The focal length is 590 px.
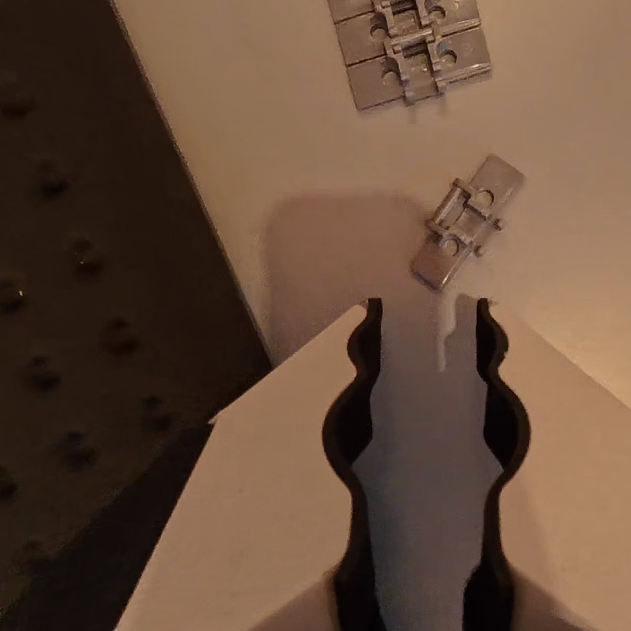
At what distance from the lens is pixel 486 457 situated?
155 millimetres

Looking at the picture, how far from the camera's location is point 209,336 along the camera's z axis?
0.525 feet

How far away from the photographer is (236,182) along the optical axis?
0.583ft

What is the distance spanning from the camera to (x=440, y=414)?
0.16 metres

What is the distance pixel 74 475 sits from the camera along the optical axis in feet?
0.54

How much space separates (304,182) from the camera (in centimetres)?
17.3

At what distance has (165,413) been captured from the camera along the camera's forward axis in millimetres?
158

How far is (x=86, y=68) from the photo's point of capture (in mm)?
171
